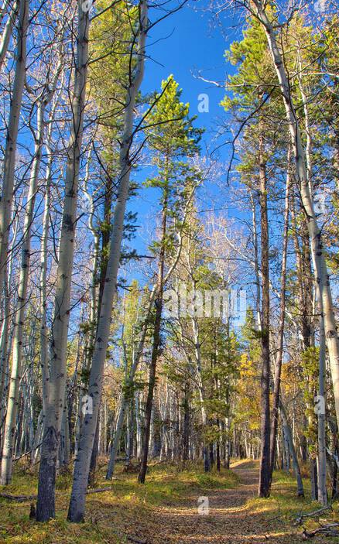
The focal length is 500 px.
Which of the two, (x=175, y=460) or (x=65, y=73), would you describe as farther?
(x=175, y=460)

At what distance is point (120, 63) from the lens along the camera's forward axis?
1682cm

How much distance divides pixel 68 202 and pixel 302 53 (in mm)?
7314

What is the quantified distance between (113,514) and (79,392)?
996 cm

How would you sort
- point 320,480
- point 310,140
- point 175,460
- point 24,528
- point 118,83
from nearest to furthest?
point 24,528, point 320,480, point 310,140, point 118,83, point 175,460

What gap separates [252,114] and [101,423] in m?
37.4

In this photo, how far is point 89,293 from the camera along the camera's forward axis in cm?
1845

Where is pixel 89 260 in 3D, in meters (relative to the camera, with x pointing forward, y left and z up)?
(18.03, 2.79, 0.32)

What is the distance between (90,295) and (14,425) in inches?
230

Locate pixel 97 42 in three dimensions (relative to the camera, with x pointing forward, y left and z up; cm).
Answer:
(1684, 216, 699)

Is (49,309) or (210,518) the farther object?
(49,309)

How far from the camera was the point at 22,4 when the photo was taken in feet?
26.2

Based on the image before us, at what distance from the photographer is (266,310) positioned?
1530 centimetres

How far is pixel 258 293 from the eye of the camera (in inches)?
640

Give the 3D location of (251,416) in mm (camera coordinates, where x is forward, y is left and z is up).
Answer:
(26287, -4538, -7977)

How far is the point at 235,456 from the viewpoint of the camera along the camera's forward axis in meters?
57.9

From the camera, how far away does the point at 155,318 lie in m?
18.2

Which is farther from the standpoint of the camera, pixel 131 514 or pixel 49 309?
pixel 49 309

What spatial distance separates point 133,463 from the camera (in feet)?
83.5

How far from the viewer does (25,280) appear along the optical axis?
11846 millimetres

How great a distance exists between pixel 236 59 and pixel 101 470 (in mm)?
18624

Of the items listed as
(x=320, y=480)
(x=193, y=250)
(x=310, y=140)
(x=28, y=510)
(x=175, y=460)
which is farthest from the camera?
(x=175, y=460)

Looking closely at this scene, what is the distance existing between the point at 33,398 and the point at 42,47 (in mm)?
24559
